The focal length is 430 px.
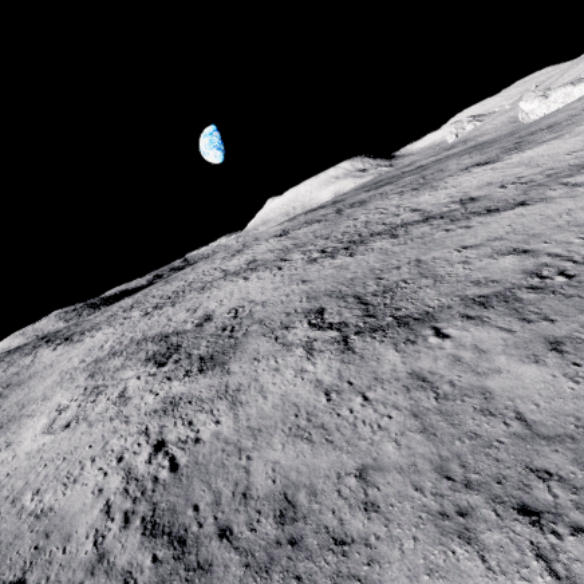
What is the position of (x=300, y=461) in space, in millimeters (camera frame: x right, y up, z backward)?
(319, -5110, -13692)

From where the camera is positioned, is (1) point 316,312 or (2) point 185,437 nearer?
(2) point 185,437

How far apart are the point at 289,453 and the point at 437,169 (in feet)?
190

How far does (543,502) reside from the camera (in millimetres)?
9164

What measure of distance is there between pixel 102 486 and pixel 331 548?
10.8 meters

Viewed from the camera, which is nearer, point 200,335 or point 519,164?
point 200,335

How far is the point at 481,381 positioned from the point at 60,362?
50.2 meters

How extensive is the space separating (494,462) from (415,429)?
2568mm

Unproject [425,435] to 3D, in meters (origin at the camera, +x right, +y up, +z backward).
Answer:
(3.81, -4.03, -12.35)

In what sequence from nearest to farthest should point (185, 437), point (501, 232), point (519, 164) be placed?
point (185, 437) < point (501, 232) < point (519, 164)

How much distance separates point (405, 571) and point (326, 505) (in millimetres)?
2844

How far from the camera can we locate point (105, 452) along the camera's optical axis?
20.3 m

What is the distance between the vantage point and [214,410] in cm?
1923

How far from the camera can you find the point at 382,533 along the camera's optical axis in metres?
10.2

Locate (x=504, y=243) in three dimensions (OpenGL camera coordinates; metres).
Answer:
(11.49, 2.66, -22.21)

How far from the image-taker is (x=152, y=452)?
60.1 feet

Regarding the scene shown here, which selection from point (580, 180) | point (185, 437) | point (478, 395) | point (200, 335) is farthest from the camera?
point (200, 335)

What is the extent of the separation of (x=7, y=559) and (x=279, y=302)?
1869cm

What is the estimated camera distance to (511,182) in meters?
32.2

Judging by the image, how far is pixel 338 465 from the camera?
1282 centimetres

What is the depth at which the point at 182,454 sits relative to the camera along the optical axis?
55.9ft

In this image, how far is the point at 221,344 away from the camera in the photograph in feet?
89.3
